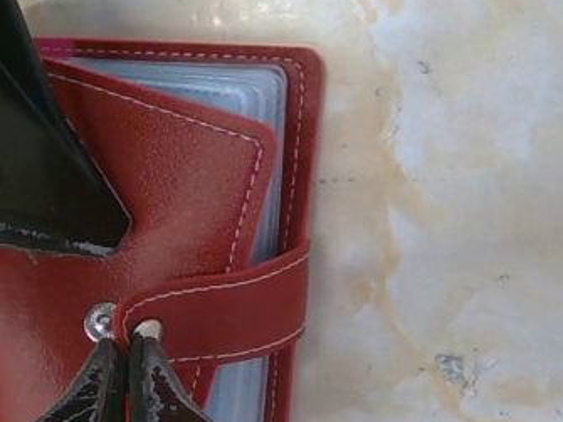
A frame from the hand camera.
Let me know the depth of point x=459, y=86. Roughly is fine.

about 16 cm

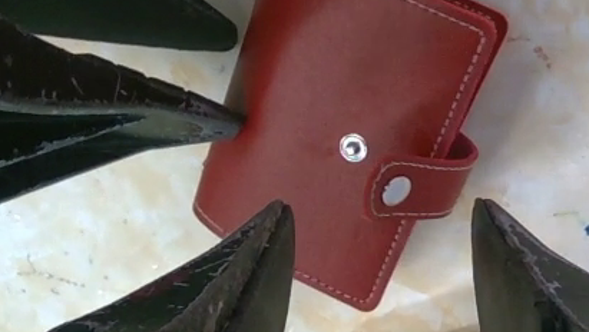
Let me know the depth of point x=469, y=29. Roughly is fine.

about 16 cm

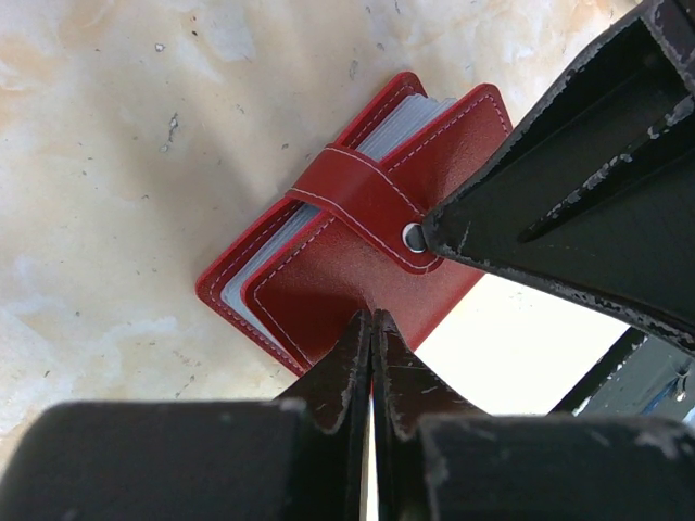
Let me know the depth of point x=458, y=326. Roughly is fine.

about 21 cm

